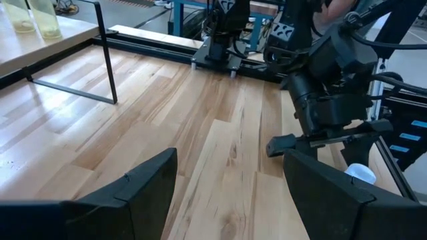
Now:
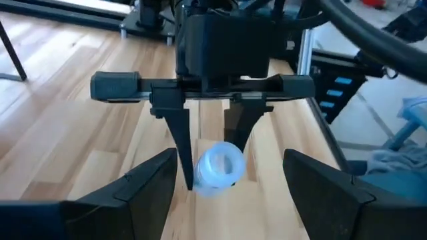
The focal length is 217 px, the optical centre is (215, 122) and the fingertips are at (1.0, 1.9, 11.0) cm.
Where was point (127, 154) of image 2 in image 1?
[192, 178]
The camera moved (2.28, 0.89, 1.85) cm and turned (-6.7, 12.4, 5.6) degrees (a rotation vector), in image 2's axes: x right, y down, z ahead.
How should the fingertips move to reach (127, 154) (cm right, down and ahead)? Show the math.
Same point in image 1: (192, 178)
Lens distortion: small
With the camera's turn undone = (192, 178) rotated by (6.7, -12.4, -5.6) degrees = (148, 158)
Parallax in x = 148 - 127 = 21 px
Pixels from centre = 148 - 215 = -67 px
Depth = (focal length * move right - pixels from centre * move ahead) / parallax = (217 * 2.28 - (-67) * 1.85) / 21 = (494.76 - (-123.95)) / 21 = 618.71 / 21 = 29.5 cm
Right of the camera = (x - centre x) * depth / focal length = (127 - 215) * 29.5 / 217 = -12.0 cm
Down from the camera = (y - centre y) * depth / focal length = (154 - 122) * 29.5 / 217 = 4.4 cm
From the fingertips = (right, down, depth) - fingertips = (-12.0, 4.4, 29.5) - (1.0, 1.9, 11.0) = (-13.0, 2.5, 18.5) cm
Would the fingertips close on that exact spot? no
